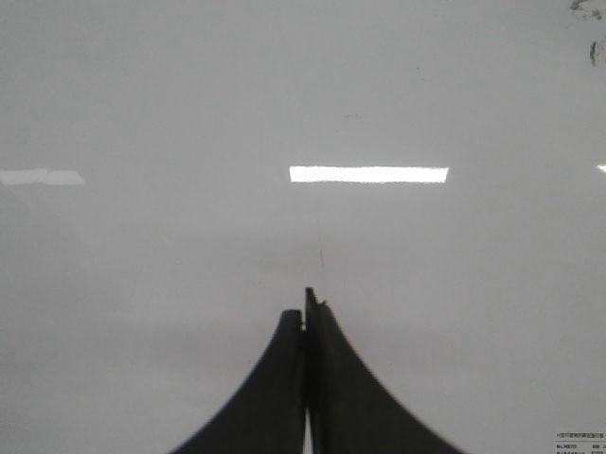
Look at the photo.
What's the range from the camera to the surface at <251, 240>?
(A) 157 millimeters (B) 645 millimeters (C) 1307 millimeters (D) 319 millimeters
D
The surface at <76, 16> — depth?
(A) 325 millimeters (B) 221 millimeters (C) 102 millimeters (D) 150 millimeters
A
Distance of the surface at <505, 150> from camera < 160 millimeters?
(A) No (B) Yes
A
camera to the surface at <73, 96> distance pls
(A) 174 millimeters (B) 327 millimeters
B
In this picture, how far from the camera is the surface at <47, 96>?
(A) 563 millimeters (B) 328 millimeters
B
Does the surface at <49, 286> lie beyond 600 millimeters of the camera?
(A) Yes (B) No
B
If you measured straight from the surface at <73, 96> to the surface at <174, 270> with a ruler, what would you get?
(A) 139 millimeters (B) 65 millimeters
A
